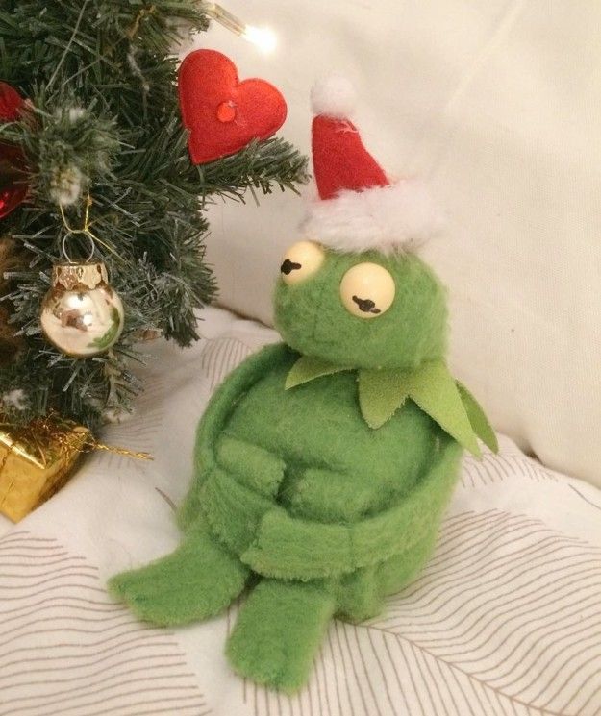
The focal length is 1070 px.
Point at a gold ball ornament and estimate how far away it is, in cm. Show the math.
Pixel: (82, 310)
Edges: (75, 263), (87, 357)
Size in pixels = √((87 − 75)² + (357 − 263)²) = 95 px
Physical size ≈ 3.3 cm
Depth = focal length × physical size ÷ size in pixels = 1070 × 3.3 ÷ 95 = 37.2 cm
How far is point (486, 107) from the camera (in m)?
0.475
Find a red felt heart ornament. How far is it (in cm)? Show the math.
Pixel: (224, 107)
Edges: (181, 66), (265, 138)
Size in pixels = √((265 − 181)² + (138 − 66)²) = 111 px
Physical size ≈ 4.3 cm
Depth = focal length × physical size ÷ size in pixels = 1070 × 4.3 ÷ 111 = 41.5 cm
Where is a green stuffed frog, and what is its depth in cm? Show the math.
Pixel: (321, 439)
Edges: (249, 675), (403, 185)
Size in pixels = √((403 − 249)² + (675 − 185)²) = 514 px
Physical size ≈ 17.9 cm
Depth = focal length × physical size ÷ size in pixels = 1070 × 17.9 ÷ 514 = 37.3 cm
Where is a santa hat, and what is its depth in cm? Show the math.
Pixel: (360, 185)
Edges: (312, 90), (394, 250)
Size in pixels = √((394 − 312)² + (250 − 90)²) = 180 px
Physical size ≈ 6.2 cm
Depth = focal length × physical size ÷ size in pixels = 1070 × 6.2 ÷ 180 = 36.9 cm
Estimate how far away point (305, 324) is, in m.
0.369
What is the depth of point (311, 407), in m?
0.379
